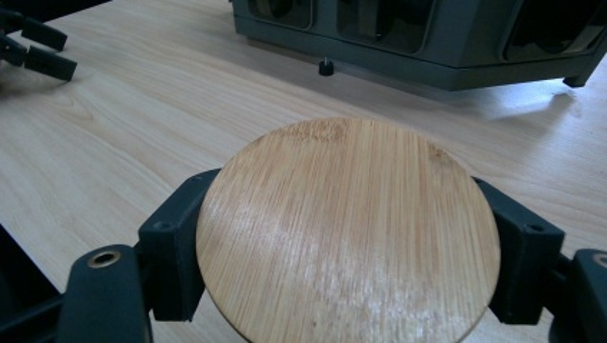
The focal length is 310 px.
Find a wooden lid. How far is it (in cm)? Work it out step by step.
Position in the image: (295, 230)
Opposite edges: (198, 231), (495, 229)
Span in pixels = sqrt((495 - 198)**2 + (231 - 229)**2) = 297 px
Physical span ~ 6.7 cm
Distance from the camera = focal length * physical span / span in pixels = 310 * 6.7 / 297 = 7.0 cm
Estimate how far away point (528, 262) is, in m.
0.067
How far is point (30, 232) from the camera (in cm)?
20.1
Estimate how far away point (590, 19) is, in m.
0.206
